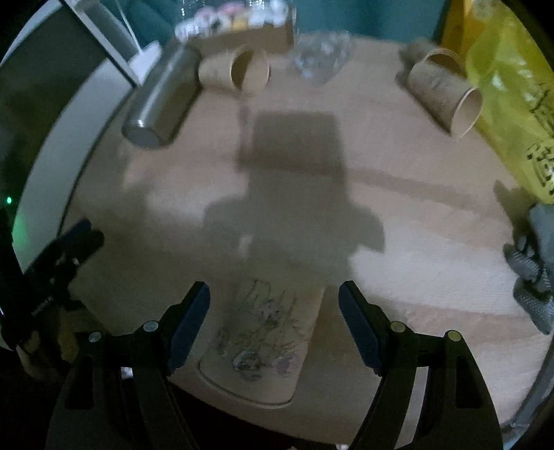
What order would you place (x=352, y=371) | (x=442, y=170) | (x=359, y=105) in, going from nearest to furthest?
(x=352, y=371), (x=442, y=170), (x=359, y=105)

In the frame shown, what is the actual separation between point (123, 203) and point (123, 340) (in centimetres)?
24.0

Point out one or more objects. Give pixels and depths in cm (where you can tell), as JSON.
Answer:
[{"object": "wooden table", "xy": [416, 225], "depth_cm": 15.6}, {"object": "printed drawing", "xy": [267, 341], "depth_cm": 15.5}, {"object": "grey glove", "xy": [535, 263]}]

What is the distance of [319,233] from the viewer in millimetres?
173

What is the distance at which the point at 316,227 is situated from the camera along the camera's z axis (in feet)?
0.574

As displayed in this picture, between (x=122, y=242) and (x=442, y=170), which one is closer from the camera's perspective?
(x=442, y=170)

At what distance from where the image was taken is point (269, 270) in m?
0.173

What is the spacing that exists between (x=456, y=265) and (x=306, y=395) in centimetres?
17.1

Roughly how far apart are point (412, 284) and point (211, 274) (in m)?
0.174

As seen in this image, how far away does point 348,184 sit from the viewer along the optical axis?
18.0 cm

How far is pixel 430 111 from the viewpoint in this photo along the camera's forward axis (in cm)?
18.4

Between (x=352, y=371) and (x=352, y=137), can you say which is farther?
(x=352, y=137)

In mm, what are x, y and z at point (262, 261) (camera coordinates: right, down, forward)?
(-10, 29, 176)

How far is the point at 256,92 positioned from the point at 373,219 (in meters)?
0.216

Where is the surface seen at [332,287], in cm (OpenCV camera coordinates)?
(4.5, 4.8, 15.8)

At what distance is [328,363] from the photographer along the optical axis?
0.459ft

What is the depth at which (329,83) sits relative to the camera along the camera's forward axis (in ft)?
0.739

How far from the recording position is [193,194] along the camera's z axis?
21.1 cm
